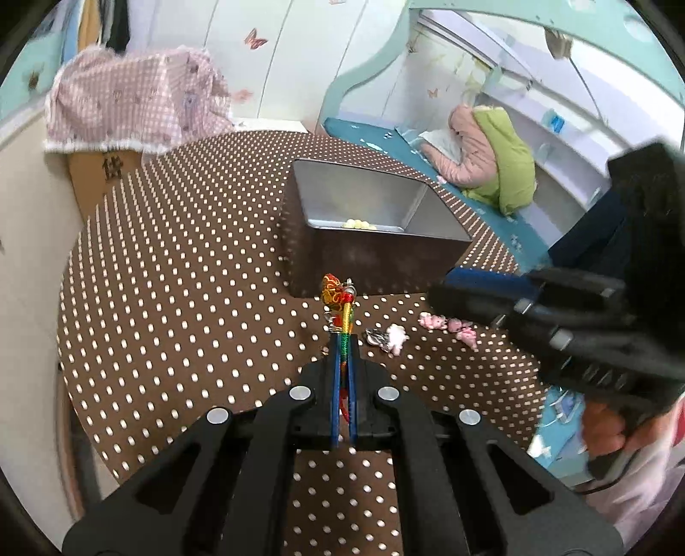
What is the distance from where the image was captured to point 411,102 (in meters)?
1.470

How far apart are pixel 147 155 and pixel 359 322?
2.857 feet

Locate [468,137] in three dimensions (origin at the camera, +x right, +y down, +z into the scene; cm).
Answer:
(68.6, -74.8, 117.1)

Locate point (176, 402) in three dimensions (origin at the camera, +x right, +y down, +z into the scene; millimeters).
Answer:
(-96, 74, 118)

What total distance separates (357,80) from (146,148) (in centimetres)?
125.0

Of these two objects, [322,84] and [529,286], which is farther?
[322,84]

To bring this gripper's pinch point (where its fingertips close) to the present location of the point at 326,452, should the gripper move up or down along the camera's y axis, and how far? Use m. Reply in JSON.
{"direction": "down", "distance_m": 0.069}

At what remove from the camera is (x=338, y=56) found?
1121 millimetres

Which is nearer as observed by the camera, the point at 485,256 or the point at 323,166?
the point at 323,166

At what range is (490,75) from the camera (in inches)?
52.26

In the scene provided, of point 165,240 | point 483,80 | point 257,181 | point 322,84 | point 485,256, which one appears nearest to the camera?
point 165,240

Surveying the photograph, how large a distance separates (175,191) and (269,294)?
17.2 centimetres

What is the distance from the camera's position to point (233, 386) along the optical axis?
0.452 feet

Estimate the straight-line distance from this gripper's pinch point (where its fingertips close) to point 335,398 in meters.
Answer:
0.053

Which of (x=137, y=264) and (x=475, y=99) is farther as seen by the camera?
(x=475, y=99)

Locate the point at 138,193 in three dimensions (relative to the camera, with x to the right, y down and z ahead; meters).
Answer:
(-0.224, -0.091, 0.216)

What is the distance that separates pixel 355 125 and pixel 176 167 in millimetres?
1461

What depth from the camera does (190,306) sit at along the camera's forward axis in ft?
0.536

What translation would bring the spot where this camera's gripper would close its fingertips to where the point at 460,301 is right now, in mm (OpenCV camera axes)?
(58, -22, -12)

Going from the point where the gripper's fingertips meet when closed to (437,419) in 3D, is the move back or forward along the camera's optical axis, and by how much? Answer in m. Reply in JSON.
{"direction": "back", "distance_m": 0.061}

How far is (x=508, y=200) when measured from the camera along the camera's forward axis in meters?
1.182

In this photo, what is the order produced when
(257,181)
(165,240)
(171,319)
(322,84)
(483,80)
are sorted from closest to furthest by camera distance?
1. (171,319)
2. (165,240)
3. (257,181)
4. (322,84)
5. (483,80)

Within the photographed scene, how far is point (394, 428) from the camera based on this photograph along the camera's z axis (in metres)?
0.066

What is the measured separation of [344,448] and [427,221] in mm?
220

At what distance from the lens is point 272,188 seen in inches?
11.11

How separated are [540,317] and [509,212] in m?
1.519

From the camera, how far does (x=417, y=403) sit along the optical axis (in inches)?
2.83
